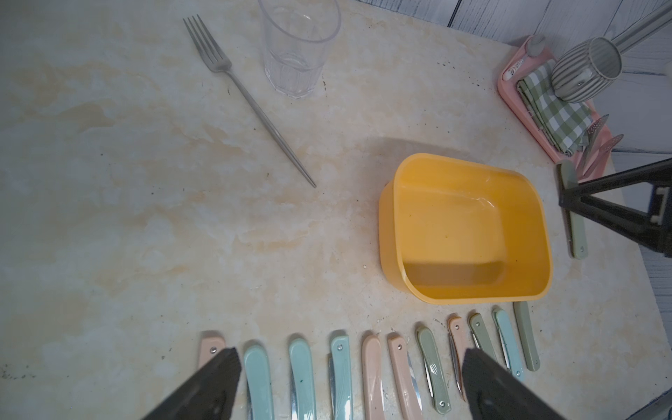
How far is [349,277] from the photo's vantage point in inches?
11.43

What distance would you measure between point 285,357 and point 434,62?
1.600 feet

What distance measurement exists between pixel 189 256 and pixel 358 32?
1.274 feet

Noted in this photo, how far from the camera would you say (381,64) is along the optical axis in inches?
14.84

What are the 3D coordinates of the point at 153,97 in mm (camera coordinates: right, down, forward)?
(-205, -122, 258)

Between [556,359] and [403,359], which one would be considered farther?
[556,359]

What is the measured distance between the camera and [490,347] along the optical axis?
1.077 ft

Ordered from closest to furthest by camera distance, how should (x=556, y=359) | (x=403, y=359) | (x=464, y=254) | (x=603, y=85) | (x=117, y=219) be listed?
(x=117, y=219), (x=403, y=359), (x=464, y=254), (x=556, y=359), (x=603, y=85)

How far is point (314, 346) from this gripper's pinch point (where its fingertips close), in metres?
0.190

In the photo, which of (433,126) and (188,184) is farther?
(433,126)

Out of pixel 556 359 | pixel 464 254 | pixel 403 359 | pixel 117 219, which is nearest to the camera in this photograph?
pixel 117 219

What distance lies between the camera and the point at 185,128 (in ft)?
0.861

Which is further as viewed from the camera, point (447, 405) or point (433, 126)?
point (433, 126)

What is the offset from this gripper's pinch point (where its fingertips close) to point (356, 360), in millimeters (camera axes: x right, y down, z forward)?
(19, 107, 179)

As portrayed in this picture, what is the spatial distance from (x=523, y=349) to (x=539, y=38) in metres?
0.594

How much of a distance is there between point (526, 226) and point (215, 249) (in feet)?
1.358

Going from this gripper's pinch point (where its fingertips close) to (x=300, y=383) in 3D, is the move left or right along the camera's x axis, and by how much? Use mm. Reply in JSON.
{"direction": "left", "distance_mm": 41}

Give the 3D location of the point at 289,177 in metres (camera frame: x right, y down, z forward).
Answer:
(-0.063, -0.045, 0.290)

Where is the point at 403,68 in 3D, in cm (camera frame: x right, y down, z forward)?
(10.5, -23.0, 39.1)

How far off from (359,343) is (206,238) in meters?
0.205

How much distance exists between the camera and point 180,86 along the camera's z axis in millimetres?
269

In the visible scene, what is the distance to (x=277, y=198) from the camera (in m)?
0.280

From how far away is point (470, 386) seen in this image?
8.9 cm

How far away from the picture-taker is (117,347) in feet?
0.685

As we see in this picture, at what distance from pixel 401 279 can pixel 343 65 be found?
0.980ft

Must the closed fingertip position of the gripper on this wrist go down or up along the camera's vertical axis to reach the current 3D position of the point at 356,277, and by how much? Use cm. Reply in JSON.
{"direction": "down", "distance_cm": 2.1}

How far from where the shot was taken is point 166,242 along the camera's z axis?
0.774ft
